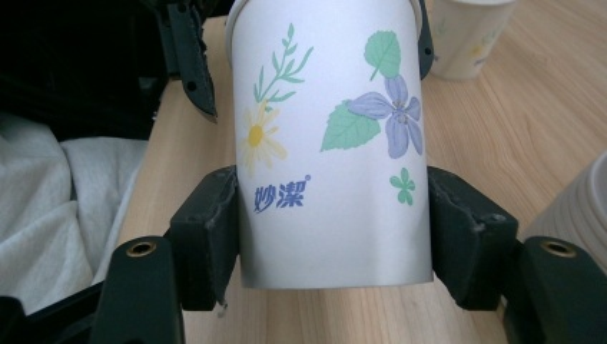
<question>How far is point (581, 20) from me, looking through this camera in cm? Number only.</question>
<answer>35.5</answer>
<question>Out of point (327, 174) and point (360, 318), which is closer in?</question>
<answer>point (327, 174)</answer>
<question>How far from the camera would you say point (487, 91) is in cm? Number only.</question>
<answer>30.0</answer>
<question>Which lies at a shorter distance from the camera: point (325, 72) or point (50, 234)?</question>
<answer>point (325, 72)</answer>
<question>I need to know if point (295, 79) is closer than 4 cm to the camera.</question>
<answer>no</answer>
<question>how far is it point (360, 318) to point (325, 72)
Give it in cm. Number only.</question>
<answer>16.2</answer>
